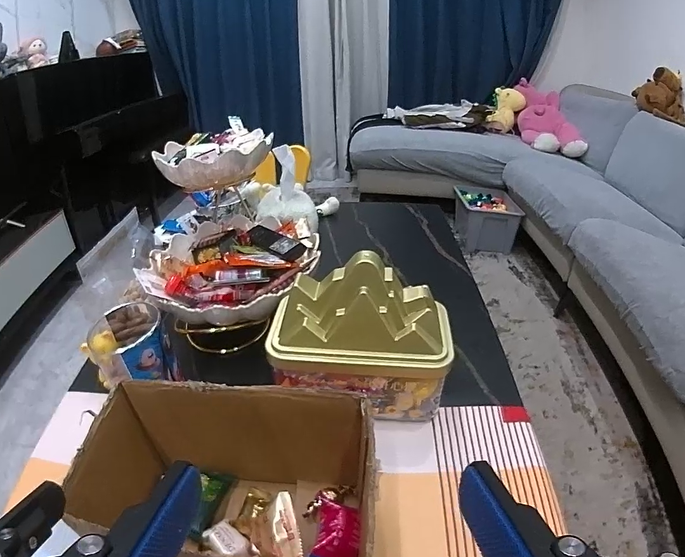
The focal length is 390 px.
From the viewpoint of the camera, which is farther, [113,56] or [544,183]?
[113,56]

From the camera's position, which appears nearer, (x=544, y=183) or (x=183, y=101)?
(x=544, y=183)

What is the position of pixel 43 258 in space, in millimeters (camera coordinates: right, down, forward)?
(-1244, -154, 1299)

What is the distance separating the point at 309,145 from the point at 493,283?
1607 millimetres

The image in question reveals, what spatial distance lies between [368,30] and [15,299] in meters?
2.450

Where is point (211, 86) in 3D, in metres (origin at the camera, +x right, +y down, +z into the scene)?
(-0.841, -1.322, 2.303)

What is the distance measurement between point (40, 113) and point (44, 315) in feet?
3.185

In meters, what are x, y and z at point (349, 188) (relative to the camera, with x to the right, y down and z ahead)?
(0.044, -0.575, 2.446)

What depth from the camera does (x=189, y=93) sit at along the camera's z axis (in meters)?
2.341

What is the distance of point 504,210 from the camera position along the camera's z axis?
163.8cm

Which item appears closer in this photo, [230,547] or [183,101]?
[230,547]

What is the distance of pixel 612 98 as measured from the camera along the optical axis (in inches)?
69.75

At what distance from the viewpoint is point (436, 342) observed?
16.29 inches

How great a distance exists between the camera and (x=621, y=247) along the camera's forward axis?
0.910 meters

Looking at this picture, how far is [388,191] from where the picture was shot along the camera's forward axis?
6.296 ft

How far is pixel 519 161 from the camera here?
169.0 cm

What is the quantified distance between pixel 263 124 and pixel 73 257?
4.899 feet

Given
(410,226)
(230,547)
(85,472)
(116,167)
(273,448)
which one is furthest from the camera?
(116,167)

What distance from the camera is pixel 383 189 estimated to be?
1920 millimetres

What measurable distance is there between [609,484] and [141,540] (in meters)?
1.067

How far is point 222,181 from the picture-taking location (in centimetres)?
56.7

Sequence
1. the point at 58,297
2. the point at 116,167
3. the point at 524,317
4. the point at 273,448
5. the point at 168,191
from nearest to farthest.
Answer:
the point at 273,448, the point at 524,317, the point at 58,297, the point at 116,167, the point at 168,191

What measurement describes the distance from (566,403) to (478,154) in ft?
4.124
